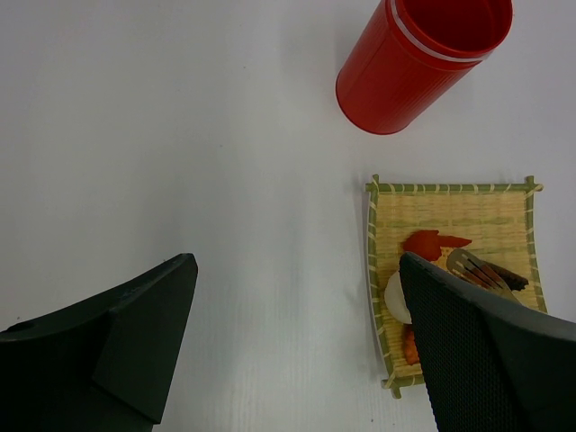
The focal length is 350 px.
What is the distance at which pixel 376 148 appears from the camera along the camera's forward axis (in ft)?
1.341

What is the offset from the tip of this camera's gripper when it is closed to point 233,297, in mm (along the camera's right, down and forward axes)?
(-59, 60, 197)

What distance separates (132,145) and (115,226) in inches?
3.33

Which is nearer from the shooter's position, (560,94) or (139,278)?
(139,278)

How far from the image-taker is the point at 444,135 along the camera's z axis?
43.0 cm

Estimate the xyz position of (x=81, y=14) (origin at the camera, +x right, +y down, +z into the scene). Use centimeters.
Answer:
(-22.8, -21.7, 37.4)

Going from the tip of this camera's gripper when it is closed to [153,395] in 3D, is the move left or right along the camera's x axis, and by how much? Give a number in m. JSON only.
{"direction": "left", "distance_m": 0.044}

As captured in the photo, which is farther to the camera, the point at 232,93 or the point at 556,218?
the point at 556,218

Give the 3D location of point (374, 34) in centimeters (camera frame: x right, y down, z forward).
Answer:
(7.3, -16.1, 30.9)

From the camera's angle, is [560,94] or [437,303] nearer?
[437,303]

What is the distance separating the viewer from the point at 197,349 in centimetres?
33.1

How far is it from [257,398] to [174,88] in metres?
0.328

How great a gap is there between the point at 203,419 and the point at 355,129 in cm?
33.9

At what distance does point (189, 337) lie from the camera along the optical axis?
13.07 inches

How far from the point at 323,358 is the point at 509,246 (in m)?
0.256

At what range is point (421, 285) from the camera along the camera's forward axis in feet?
0.406

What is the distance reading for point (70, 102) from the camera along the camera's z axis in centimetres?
35.4

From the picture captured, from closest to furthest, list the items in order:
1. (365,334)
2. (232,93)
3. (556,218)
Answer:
(365,334) < (232,93) < (556,218)

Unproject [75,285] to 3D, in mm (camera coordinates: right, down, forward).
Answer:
(-201, 64, 322)

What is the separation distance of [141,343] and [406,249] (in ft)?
1.064

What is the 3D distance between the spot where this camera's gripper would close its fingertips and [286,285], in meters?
0.215

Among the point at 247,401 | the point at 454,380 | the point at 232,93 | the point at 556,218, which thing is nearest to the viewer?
the point at 454,380

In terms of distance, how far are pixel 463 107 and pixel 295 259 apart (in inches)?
11.55

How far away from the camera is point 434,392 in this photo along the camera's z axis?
0.113m

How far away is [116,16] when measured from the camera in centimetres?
38.1

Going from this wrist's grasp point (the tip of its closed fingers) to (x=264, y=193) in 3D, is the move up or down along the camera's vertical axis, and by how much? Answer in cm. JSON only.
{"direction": "up", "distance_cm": 4.3}

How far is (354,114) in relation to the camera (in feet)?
1.303
